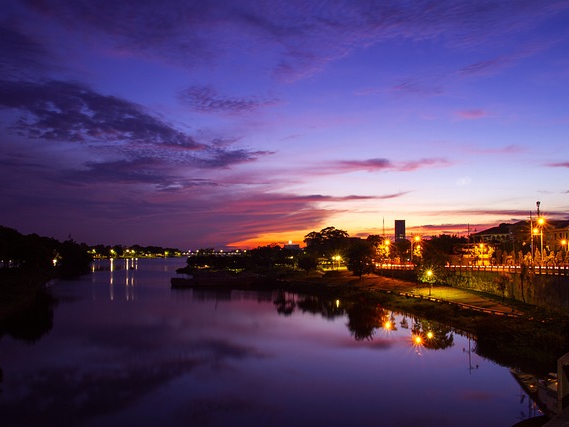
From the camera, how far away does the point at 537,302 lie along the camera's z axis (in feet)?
149

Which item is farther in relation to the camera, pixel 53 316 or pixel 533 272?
pixel 53 316

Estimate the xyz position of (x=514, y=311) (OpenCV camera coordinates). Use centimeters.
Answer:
(2013, 859, 4416)

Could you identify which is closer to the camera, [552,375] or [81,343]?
[552,375]

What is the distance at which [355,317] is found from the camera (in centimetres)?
6147

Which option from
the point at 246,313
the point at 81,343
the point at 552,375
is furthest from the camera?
the point at 246,313

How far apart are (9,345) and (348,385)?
2903 cm

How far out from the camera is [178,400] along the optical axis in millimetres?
27971

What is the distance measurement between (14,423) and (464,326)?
119ft

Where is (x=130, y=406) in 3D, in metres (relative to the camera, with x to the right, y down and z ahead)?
(-8.08, 10.14, 26.87)

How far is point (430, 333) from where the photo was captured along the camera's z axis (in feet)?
153

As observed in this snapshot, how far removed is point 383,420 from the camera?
23898 millimetres

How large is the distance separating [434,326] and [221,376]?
2487 cm

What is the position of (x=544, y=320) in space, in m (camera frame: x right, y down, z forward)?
(17.70, 7.29, 34.33)

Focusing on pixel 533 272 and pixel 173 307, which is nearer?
pixel 533 272

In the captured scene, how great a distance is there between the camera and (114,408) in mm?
26527

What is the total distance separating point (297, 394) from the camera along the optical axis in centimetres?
2879

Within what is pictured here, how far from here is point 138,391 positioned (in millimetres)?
29709

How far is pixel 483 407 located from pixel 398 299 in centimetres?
4288

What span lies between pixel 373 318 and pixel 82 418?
39.8 metres

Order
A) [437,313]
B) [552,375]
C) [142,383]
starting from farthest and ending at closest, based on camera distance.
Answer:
1. [437,313]
2. [142,383]
3. [552,375]

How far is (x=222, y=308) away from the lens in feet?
249

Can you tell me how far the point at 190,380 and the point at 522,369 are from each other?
20574mm
